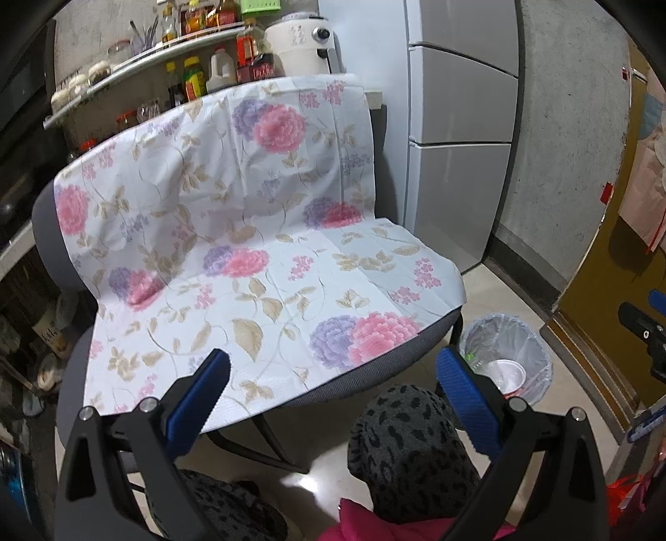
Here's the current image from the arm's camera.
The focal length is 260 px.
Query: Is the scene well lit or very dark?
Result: Fairly well lit
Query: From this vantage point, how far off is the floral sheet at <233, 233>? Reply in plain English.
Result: 20.9 inches.
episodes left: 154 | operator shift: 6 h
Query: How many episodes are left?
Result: 154 episodes
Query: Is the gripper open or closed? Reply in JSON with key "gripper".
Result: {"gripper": "open"}
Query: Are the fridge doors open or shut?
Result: Shut
